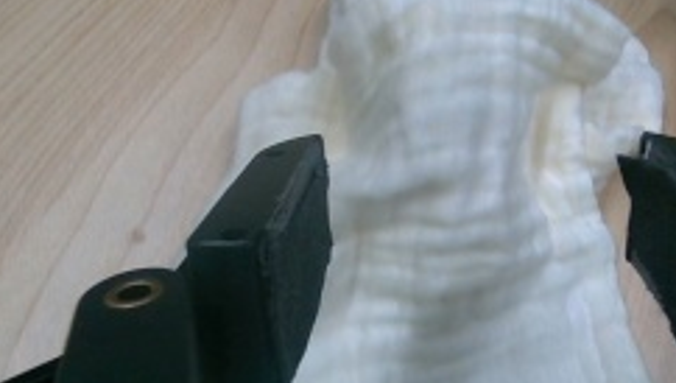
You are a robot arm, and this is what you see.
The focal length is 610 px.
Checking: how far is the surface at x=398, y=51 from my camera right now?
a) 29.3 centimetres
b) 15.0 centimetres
b
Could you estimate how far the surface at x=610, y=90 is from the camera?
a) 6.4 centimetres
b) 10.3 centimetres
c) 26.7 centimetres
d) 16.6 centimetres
d
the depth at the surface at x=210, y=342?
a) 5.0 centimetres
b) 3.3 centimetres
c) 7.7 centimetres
c
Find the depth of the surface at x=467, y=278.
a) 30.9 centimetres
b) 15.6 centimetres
b
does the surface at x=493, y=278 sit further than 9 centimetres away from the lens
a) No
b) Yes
b
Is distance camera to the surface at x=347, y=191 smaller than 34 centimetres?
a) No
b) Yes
b
